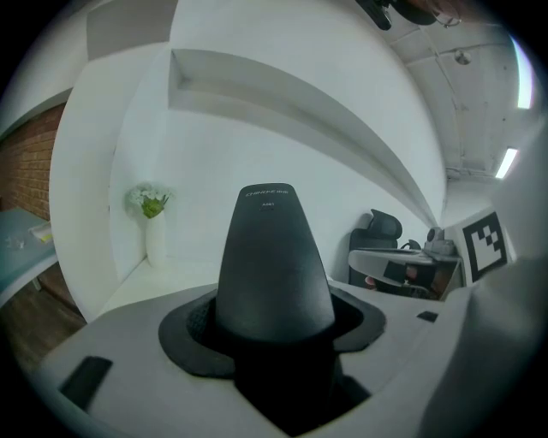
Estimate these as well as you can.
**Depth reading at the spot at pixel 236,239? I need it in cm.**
~8.9 centimetres

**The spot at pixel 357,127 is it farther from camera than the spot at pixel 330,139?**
no

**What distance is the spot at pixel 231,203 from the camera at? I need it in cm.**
~46.9 centimetres

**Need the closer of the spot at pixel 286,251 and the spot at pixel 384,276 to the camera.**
the spot at pixel 286,251

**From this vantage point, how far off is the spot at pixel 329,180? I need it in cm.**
~59.4 centimetres

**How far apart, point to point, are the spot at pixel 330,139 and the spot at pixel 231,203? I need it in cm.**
~55.0 centimetres

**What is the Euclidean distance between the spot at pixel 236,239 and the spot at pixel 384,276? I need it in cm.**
~17.0 centimetres

